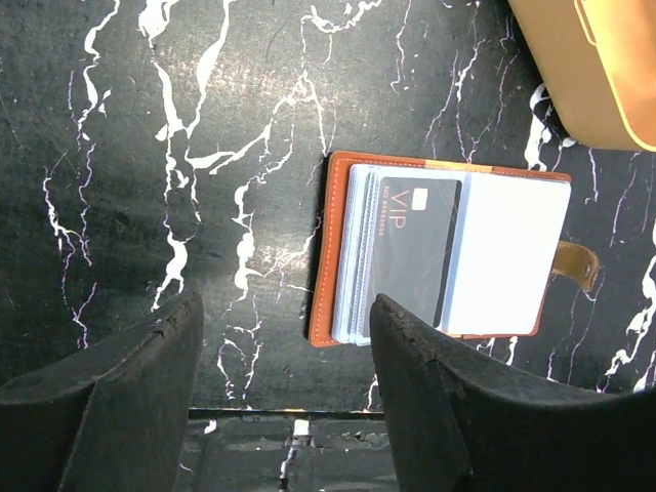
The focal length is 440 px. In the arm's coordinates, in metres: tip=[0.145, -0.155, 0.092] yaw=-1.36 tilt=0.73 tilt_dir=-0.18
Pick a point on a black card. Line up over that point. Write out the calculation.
Black card: at (418, 200)
Where the gripper would land: (235, 254)
Error right in the image ≈ 0.093 m
Error up in the image ≈ 0.026 m
Image right, in the arm's axes = (cos(yaw), sin(yaw)) = (cos(-1.36), sin(-1.36)) = (0.209, -0.978)
Image up, in the arm's axes = (-sin(yaw), cos(yaw)) = (0.978, 0.209)
Move = error right × image right + error up × image up = 0.093 × (0.209, -0.978) + 0.026 × (0.978, 0.209) = (0.045, -0.086) m
Target = tip + move = (0.145, -0.155) + (0.045, -0.086) = (0.190, -0.241) m
Distance to move = √(0.045² + (-0.086)²) = 0.097 m
Already lined up (within 0.02 m)? 0.097 ≥ 0.02, so no
